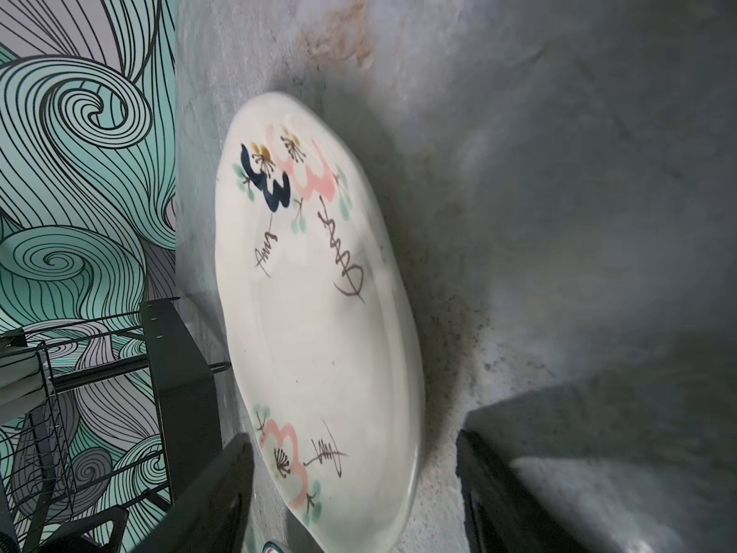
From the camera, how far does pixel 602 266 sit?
7.2 cm

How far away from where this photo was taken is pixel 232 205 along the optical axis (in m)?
0.198

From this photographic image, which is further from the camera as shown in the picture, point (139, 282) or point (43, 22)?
point (139, 282)

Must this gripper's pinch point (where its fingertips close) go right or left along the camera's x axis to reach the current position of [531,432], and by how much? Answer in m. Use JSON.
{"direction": "right", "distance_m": 0.050}

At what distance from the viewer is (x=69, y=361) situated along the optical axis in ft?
2.502

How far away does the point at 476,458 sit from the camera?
0.090 m

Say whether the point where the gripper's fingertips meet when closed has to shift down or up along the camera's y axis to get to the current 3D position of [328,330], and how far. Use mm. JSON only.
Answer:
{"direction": "up", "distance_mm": 26}

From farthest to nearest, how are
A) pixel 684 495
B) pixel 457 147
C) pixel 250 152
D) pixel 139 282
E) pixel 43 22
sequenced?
pixel 139 282, pixel 43 22, pixel 250 152, pixel 457 147, pixel 684 495

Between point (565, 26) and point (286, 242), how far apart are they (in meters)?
0.132

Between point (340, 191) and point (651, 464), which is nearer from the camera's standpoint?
point (651, 464)

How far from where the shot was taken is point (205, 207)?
328 mm

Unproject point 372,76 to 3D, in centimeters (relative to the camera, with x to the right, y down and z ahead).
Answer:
(0.1, -7.0, 11.6)

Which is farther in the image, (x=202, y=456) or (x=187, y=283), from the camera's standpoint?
(x=187, y=283)

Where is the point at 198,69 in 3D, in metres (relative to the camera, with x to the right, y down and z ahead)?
(-0.166, -0.188, 0.290)

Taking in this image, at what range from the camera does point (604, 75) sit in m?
0.067

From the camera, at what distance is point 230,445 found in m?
0.084

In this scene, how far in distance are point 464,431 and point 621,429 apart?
0.040m

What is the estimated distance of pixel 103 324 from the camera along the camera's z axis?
0.722 meters

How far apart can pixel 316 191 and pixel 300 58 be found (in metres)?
0.071

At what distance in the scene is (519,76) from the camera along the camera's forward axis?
0.079 m

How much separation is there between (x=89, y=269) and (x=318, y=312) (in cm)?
68.4

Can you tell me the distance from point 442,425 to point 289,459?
0.118 meters

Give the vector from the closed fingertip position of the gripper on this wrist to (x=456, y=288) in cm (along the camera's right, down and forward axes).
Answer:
(3.3, -4.6, 0.5)

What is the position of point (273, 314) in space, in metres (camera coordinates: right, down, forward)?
(-0.060, 0.022, 0.192)

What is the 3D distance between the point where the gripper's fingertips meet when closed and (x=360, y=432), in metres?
0.039

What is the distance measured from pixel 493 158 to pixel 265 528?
36.5cm

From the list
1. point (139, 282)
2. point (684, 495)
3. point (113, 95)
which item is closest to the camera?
point (684, 495)
